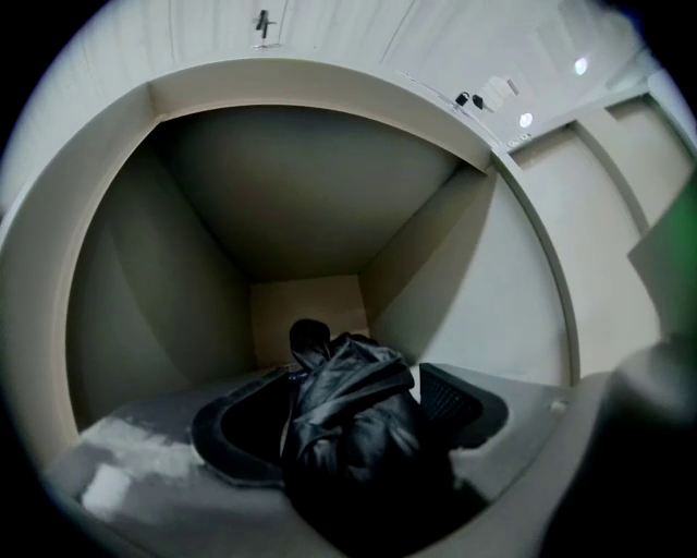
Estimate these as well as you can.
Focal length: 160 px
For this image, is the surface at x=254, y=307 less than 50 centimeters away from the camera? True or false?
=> True
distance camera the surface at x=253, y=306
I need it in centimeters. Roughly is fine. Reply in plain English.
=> The surface at x=253, y=306 is at a depth of 34 centimeters.
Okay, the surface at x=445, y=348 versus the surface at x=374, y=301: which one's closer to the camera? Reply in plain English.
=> Looking at the surface at x=445, y=348 and the surface at x=374, y=301, what sits nearer the lens is the surface at x=445, y=348.
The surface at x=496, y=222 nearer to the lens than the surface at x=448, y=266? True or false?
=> True
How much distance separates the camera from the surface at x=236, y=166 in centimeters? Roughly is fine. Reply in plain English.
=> The estimated depth of the surface at x=236, y=166 from the camera is 10 centimeters.
